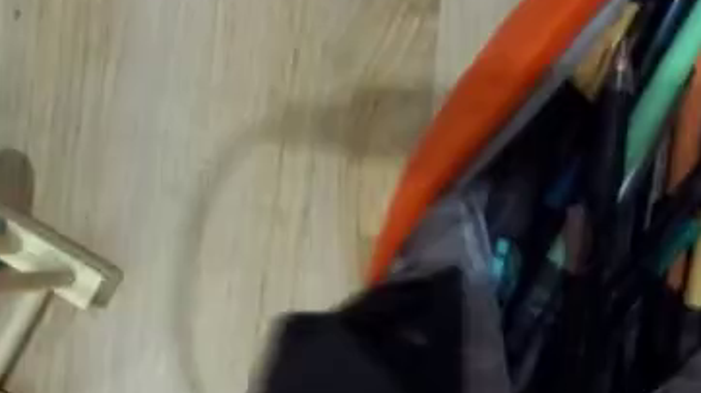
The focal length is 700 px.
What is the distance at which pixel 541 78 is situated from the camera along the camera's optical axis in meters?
0.203

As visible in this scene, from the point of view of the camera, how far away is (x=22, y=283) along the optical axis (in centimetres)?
26.4

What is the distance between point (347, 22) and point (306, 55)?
0.021m

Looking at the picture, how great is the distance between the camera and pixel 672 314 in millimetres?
226

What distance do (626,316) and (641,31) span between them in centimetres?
9.5

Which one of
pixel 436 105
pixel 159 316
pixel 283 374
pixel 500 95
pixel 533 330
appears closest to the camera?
pixel 283 374

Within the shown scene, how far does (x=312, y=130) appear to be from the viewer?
28.9 centimetres

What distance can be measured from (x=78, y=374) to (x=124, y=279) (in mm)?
44

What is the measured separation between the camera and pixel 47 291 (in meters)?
0.303

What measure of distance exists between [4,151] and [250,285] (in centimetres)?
11.9

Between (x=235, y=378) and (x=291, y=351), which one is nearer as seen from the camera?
(x=291, y=351)

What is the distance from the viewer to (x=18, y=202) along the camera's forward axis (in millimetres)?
316

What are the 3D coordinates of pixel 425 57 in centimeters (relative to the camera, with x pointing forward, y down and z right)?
(28.1, -5.5, 3.0)

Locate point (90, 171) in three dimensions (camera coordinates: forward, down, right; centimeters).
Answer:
(31.0, -1.0, -10.5)

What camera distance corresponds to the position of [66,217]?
311mm

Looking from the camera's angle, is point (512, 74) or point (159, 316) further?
point (159, 316)

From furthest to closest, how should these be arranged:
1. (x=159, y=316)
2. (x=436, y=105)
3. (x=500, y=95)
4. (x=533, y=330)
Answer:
(x=159, y=316)
(x=436, y=105)
(x=533, y=330)
(x=500, y=95)

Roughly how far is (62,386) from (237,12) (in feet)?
0.554

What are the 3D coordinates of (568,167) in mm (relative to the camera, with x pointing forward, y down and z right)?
(230, -10, 73)

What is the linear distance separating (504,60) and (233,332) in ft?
0.514

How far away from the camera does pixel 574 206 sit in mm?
225

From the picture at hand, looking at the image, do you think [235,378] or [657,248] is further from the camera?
[235,378]

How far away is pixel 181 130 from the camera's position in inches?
11.88
